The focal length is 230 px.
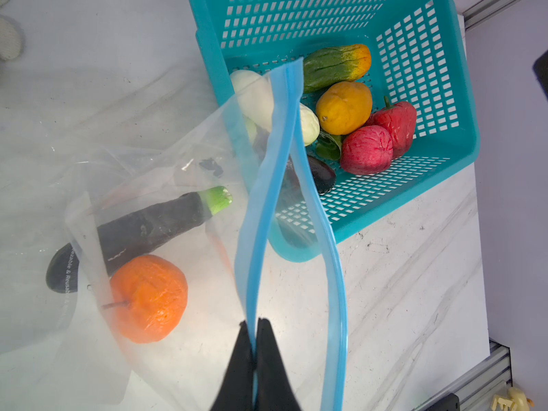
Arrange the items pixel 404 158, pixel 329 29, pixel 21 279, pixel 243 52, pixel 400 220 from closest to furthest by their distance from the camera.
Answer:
pixel 21 279 → pixel 243 52 → pixel 329 29 → pixel 404 158 → pixel 400 220

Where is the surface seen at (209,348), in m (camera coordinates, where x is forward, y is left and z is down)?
(0.279, 0.080, 0.163)

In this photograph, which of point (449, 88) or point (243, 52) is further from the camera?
point (449, 88)

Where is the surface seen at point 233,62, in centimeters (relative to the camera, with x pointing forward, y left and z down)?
(28.9, 5.3, -17.1)

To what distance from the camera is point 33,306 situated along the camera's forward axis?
0.673 feet

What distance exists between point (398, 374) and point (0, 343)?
54.4cm

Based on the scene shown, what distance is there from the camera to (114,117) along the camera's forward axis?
23.4 cm

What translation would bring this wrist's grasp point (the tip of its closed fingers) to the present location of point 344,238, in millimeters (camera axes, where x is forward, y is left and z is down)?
(144, -77, -18)

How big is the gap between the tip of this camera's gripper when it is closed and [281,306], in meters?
0.24

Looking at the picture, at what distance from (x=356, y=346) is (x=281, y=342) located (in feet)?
0.46

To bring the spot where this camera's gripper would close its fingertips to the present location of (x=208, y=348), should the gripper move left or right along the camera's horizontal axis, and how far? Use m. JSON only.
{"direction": "left", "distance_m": 0.073}

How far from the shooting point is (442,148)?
367 millimetres

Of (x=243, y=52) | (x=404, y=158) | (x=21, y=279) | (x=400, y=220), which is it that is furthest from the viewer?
(x=400, y=220)

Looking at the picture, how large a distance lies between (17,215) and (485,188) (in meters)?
0.81

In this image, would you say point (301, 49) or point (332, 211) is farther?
point (301, 49)

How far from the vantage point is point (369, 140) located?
313 mm

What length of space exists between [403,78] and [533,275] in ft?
1.59

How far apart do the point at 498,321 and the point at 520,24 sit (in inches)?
23.99

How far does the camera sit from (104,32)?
229mm

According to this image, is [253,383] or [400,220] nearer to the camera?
[253,383]

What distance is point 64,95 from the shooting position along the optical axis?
0.21 meters

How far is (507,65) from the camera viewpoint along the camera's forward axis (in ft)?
1.73

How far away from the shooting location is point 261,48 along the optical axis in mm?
300

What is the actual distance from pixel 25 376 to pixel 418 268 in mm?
562

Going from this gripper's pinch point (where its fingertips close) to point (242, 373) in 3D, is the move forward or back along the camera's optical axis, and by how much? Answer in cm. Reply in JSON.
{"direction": "back", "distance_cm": 2.8}

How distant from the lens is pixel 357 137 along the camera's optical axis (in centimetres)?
32.2

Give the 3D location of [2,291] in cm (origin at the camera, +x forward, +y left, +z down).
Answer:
(19.5, 24.9, 7.4)
